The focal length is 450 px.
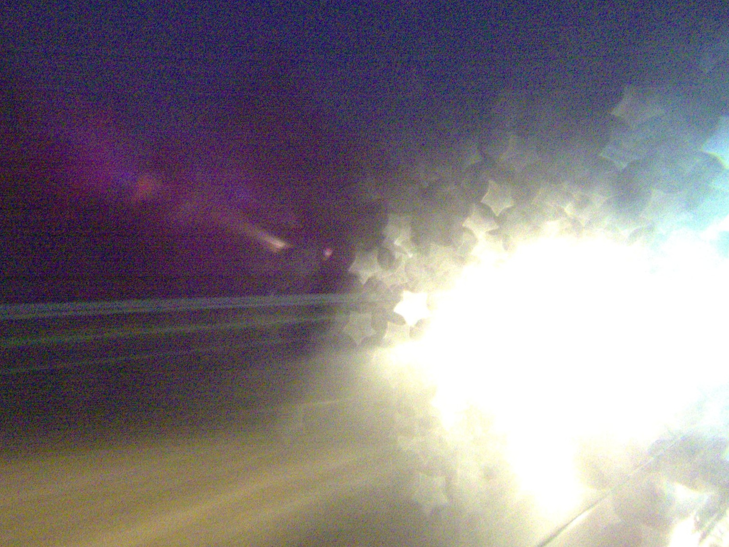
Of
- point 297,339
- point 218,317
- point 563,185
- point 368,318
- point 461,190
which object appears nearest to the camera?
point 297,339

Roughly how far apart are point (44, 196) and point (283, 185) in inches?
341

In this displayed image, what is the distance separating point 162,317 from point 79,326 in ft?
6.31

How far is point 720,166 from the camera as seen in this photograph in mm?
59686

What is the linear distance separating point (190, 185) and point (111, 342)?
36.4 ft

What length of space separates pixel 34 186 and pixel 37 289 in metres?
4.02

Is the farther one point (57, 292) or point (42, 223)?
point (42, 223)

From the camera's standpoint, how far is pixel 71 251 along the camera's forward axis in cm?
1411

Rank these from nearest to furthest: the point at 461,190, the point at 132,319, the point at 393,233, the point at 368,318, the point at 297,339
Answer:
the point at 297,339 < the point at 132,319 < the point at 368,318 < the point at 393,233 < the point at 461,190

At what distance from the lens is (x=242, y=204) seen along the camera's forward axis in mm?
22375

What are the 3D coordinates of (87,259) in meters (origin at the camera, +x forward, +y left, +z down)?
(16.34, 10.01, -0.49)

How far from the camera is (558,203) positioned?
42475 mm

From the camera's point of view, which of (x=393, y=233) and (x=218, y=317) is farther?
(x=393, y=233)

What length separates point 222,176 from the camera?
22.1 meters

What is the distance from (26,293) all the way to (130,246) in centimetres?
330

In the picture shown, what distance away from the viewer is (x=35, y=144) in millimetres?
15099

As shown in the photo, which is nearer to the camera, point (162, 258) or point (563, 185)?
point (162, 258)

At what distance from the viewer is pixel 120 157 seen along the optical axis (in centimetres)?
1718

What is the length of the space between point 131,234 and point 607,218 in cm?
4656

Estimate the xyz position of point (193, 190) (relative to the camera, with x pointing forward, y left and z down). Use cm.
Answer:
(1908, 723, -338)

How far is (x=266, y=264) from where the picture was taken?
68.7 feet

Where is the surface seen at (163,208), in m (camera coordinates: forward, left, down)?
(15.53, 6.92, -2.15)

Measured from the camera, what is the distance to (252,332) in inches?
425
